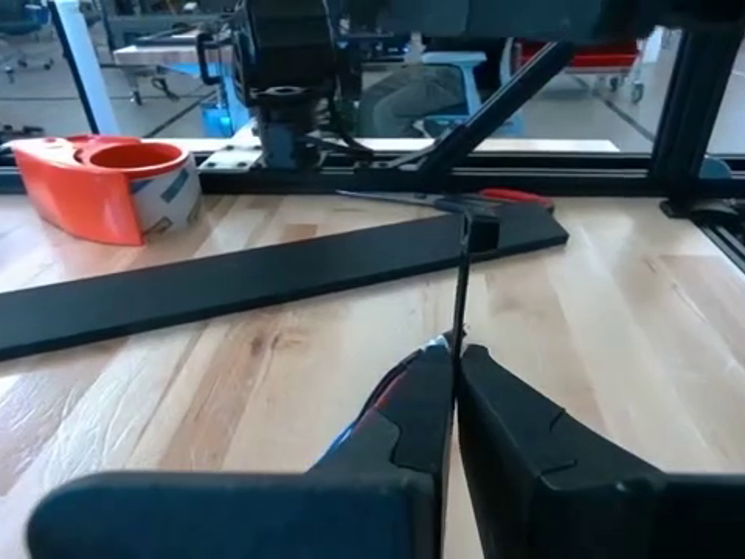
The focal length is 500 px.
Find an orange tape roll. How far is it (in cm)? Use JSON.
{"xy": [114, 184], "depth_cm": 37.7}
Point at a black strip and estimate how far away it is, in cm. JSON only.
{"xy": [261, 280], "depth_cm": 33.0}
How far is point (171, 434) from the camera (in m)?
0.238
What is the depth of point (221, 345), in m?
0.293
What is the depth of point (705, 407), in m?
0.248
